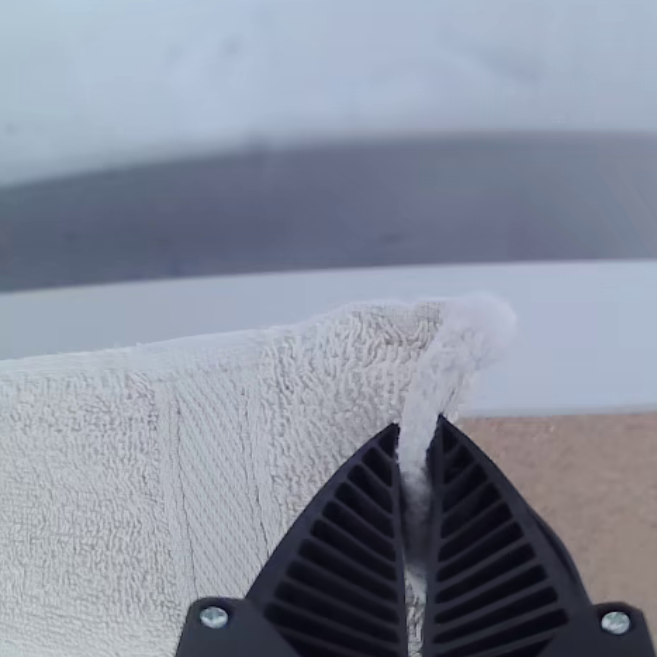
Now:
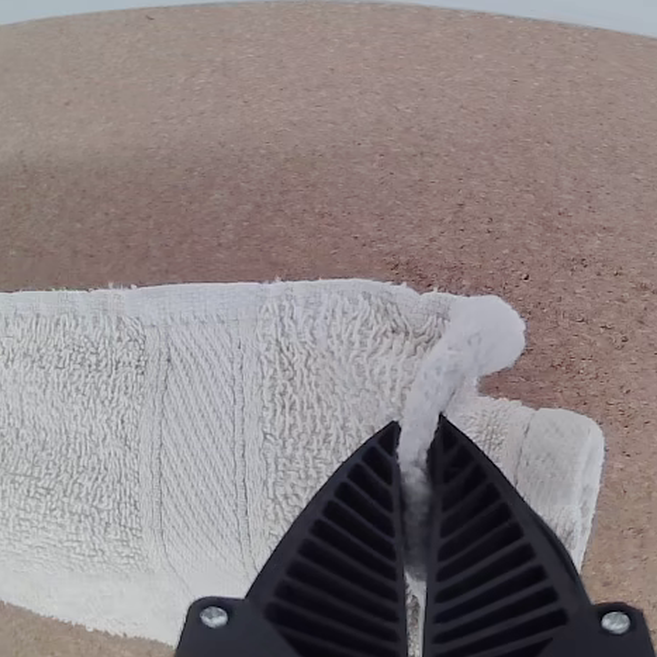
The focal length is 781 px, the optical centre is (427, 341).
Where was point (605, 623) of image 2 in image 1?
on the gripper
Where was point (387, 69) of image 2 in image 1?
hidden
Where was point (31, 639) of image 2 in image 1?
out of view
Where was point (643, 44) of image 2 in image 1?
[626, 418]
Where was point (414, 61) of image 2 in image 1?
hidden
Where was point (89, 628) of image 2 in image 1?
out of view
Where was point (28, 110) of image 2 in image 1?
out of view
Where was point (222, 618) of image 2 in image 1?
on the gripper
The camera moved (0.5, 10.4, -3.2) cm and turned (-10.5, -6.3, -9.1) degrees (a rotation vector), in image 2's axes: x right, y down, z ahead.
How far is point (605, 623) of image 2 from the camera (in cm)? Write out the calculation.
Match in image 1: it moves with the camera, so can't triangulate
Depth ~ 9.4 cm
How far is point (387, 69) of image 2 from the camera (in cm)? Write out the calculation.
Match in image 1: hidden, so can't triangulate
Depth ~ 26.3 cm
